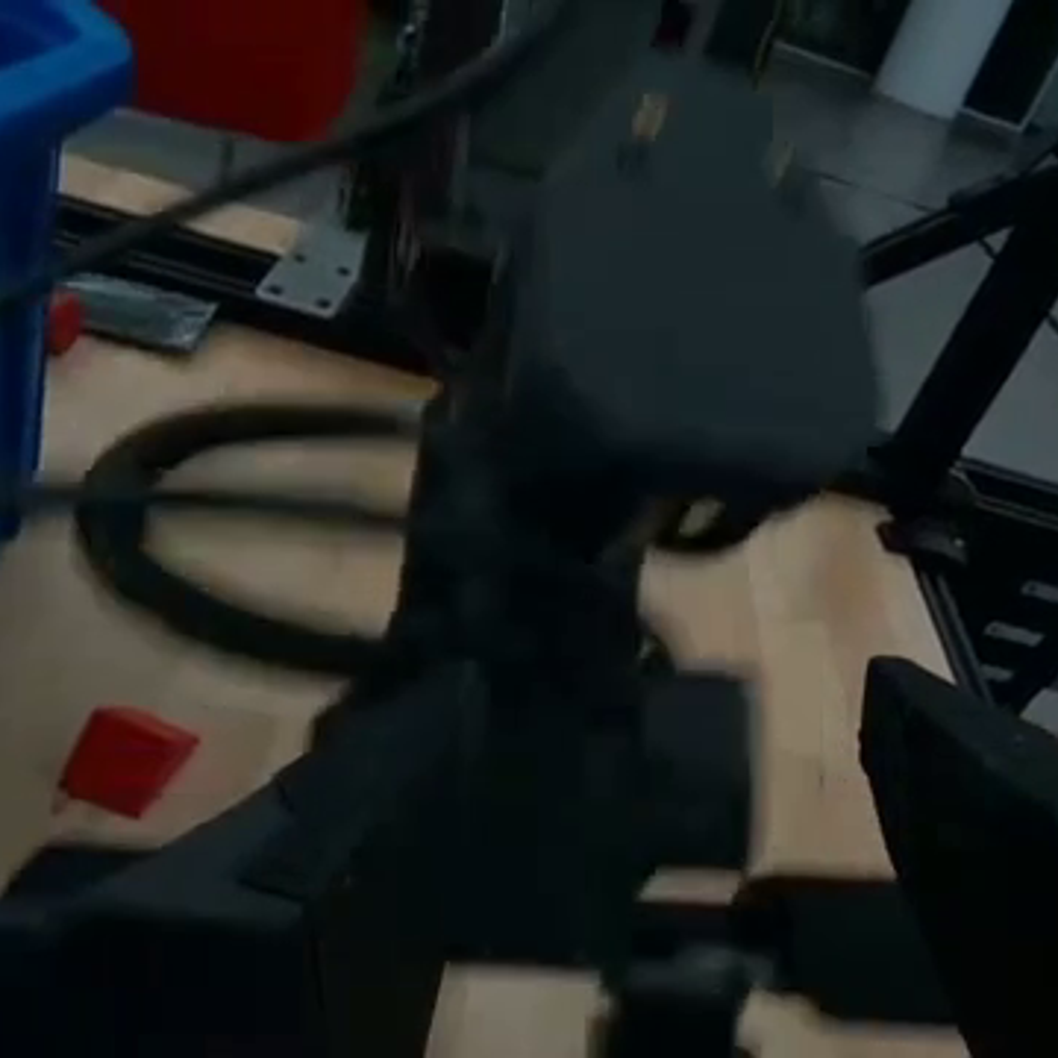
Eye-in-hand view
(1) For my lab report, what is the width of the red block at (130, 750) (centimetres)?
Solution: 3.4 cm.
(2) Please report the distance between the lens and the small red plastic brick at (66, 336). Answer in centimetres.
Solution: 51.6 cm.
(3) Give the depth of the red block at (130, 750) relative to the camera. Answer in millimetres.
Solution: 327 mm.
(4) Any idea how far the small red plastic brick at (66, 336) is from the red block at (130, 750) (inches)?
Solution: 11.5 in.
